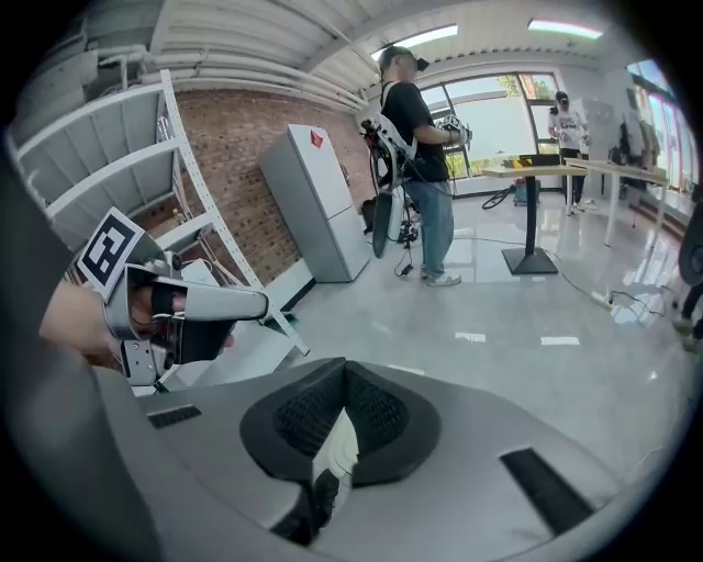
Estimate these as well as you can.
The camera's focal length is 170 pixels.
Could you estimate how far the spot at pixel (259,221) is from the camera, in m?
1.453
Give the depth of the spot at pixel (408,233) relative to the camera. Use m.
1.990
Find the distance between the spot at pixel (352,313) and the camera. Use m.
1.292
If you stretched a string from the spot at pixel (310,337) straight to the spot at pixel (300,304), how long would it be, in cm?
55.0
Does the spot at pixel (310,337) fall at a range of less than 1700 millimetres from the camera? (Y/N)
Y
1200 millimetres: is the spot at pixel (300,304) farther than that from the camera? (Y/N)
Y
